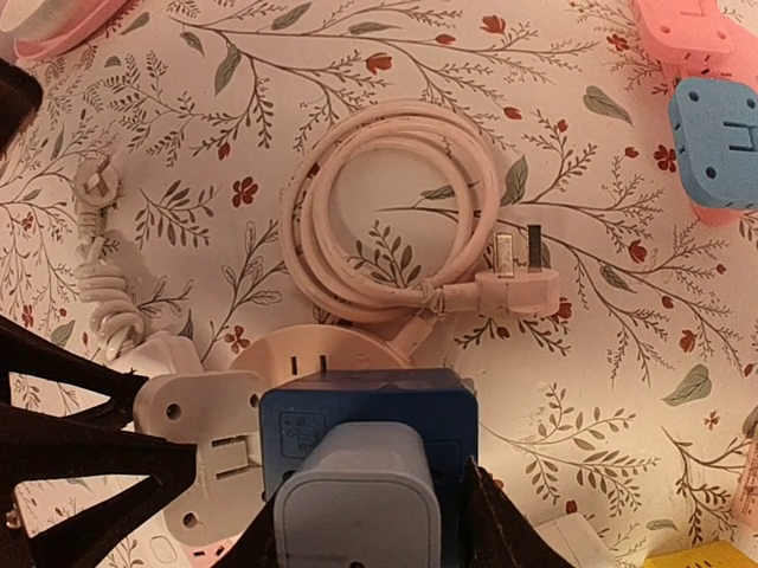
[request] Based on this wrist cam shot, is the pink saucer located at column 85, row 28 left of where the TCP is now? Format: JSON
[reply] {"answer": true}
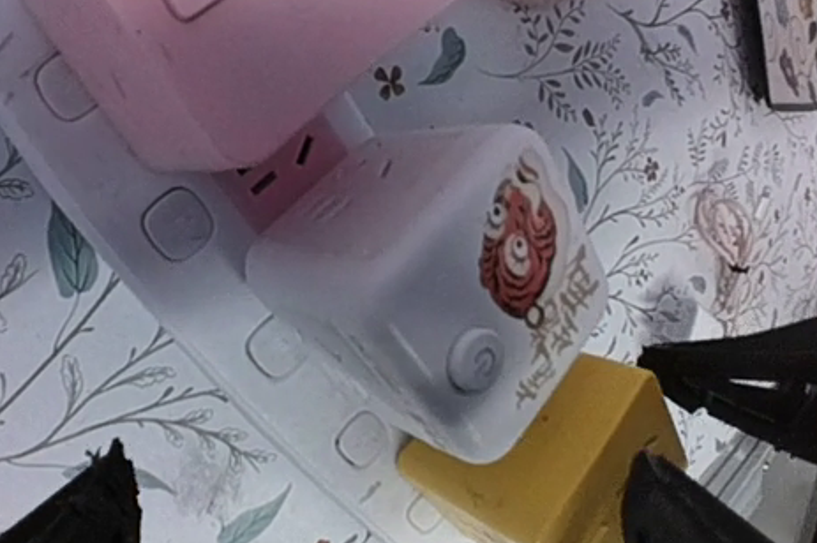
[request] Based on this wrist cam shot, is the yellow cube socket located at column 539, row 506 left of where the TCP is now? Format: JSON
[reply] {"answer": false}
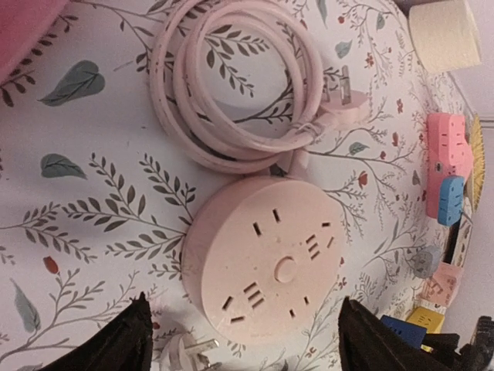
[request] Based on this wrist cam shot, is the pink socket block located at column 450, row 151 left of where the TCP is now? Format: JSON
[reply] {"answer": false}
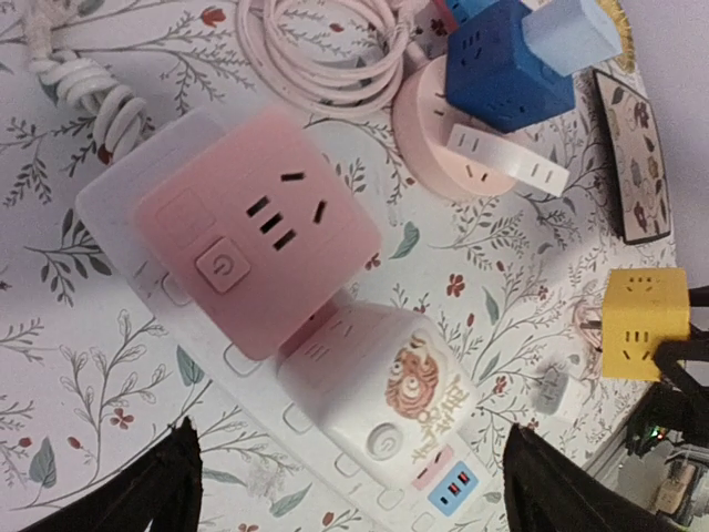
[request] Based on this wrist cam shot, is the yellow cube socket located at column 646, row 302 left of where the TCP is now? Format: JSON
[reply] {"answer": false}
